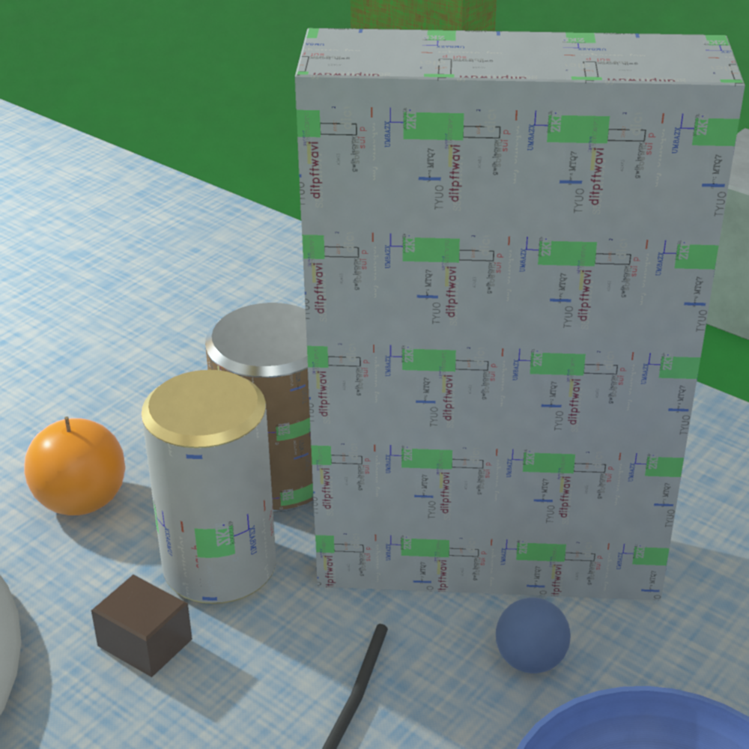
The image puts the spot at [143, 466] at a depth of 0.880 m.
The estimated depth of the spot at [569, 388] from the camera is 0.696 m.
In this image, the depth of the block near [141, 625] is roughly 0.727 m.
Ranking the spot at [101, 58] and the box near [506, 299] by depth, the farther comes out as the spot at [101, 58].
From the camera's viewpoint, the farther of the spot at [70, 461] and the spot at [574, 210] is the spot at [70, 461].
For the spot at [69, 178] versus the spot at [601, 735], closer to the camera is the spot at [601, 735].
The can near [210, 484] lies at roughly 0.724 m from the camera.
